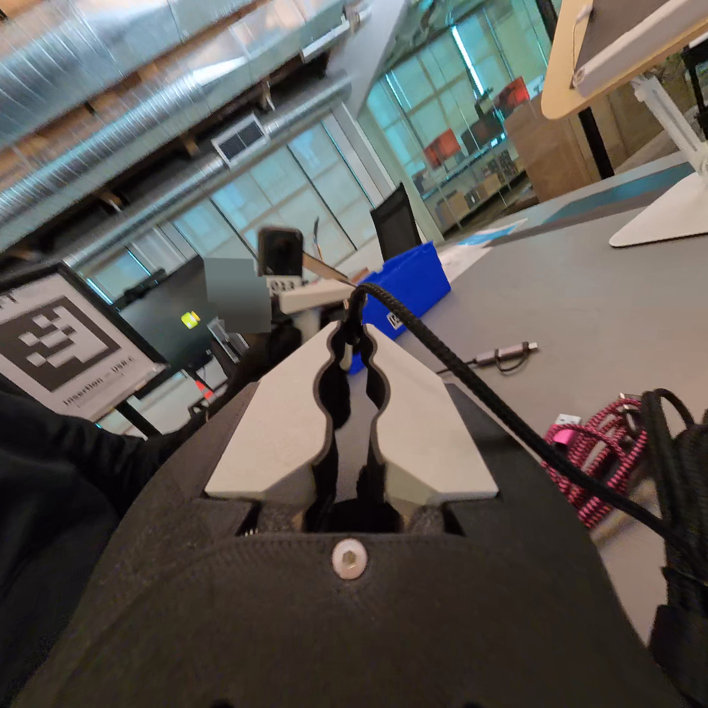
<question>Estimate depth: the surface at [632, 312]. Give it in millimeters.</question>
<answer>roughly 249 millimeters</answer>
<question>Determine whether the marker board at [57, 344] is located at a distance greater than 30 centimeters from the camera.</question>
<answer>yes</answer>
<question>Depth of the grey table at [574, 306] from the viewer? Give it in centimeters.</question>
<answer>roughly 30.3 centimeters</answer>
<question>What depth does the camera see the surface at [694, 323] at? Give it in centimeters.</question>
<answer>roughly 20.6 centimeters</answer>
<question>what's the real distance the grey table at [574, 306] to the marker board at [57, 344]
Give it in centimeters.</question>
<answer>roughly 88.7 centimeters</answer>
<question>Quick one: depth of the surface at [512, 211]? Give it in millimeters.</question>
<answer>roughly 3659 millimeters</answer>
